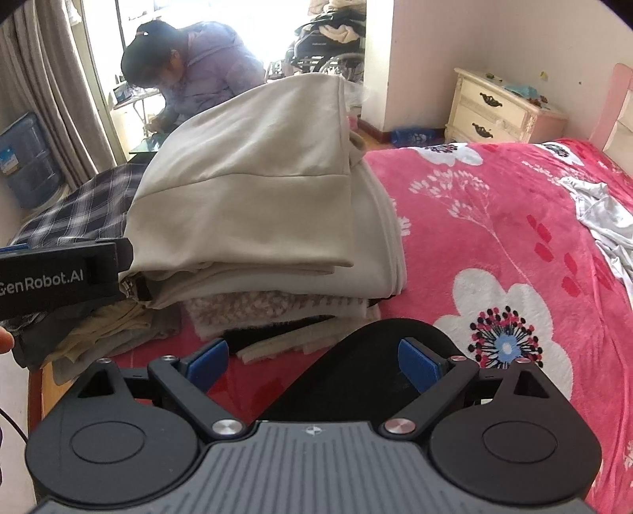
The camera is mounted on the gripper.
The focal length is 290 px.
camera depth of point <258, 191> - 22.4 cm
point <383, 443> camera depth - 5.0 cm
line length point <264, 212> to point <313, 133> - 10.3 cm
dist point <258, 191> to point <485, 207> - 43.6 cm
